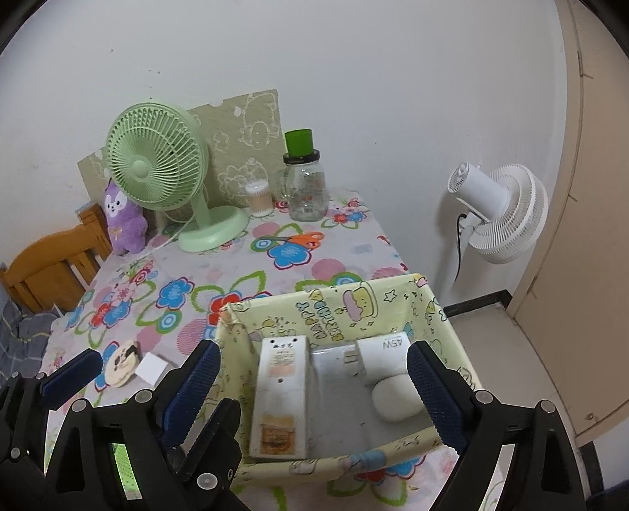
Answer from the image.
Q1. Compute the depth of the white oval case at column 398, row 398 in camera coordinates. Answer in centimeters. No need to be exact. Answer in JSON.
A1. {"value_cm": 20}

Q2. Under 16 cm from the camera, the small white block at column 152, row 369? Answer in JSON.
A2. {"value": false}

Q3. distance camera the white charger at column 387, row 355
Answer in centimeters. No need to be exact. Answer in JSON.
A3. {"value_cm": 23}

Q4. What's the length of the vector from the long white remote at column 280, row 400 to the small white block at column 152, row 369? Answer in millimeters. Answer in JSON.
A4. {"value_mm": 188}

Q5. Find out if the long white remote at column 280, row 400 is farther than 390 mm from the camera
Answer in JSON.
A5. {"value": false}

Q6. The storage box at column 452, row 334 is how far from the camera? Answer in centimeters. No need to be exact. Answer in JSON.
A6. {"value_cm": 17}

